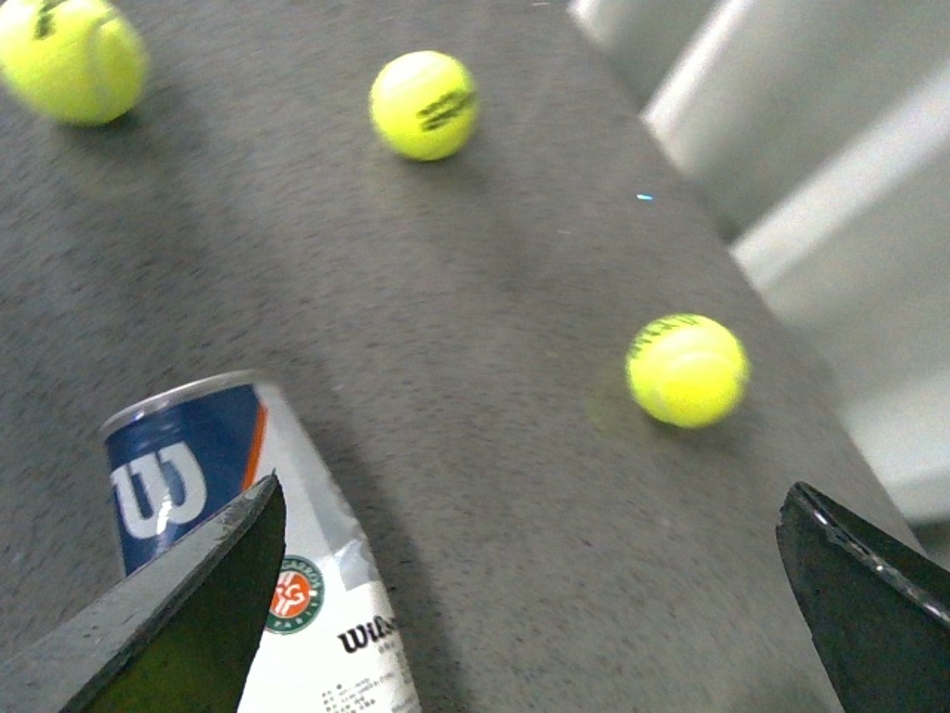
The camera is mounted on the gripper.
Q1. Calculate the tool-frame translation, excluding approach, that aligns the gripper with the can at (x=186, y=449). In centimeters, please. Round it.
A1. left by 12 cm, down by 7 cm

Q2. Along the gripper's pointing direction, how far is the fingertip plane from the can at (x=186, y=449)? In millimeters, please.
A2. 106 mm

